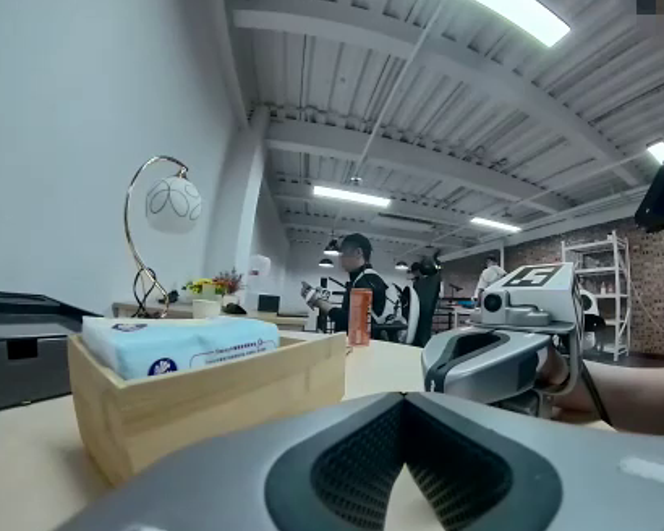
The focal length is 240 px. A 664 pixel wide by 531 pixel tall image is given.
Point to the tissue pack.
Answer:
(183, 342)

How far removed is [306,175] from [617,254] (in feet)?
17.125

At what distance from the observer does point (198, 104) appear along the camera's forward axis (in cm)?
171.8

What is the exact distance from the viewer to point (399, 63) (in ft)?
6.218

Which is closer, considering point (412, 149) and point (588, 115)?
point (588, 115)

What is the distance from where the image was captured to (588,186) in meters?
2.558

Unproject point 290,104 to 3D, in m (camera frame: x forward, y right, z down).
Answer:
(2.726, -0.566, -1.913)

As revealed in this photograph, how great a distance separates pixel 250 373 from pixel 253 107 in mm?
3370

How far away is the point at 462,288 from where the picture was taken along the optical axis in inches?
161.59

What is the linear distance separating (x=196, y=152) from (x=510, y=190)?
4031 millimetres

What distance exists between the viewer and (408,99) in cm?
230.8

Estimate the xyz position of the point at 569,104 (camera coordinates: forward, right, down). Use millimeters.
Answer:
(1526, 2323, -1791)

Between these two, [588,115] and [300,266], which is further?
[300,266]

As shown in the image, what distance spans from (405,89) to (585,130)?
6.739 feet

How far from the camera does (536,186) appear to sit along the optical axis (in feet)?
10.183

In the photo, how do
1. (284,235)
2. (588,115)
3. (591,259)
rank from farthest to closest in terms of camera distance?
(284,235) > (591,259) > (588,115)

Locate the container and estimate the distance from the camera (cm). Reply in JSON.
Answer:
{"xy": [208, 397], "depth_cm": 11.9}

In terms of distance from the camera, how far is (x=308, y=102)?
266.1 centimetres

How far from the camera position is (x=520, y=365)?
0.381 feet
